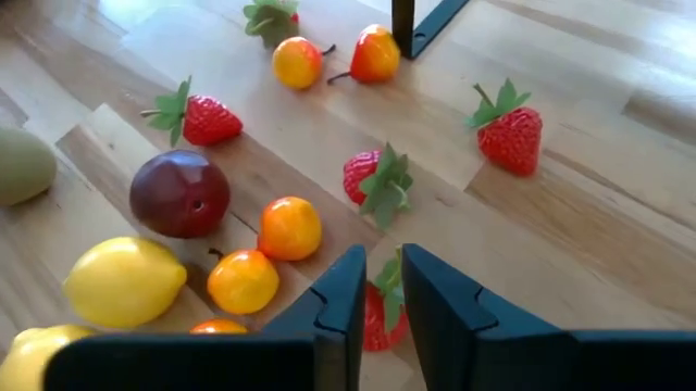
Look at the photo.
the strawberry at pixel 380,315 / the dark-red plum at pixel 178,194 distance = 11.1 centimeters.
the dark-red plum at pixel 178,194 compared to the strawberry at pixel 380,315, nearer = The strawberry.
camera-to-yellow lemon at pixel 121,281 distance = 15.8 centimeters.
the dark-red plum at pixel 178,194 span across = 4.5 centimeters.
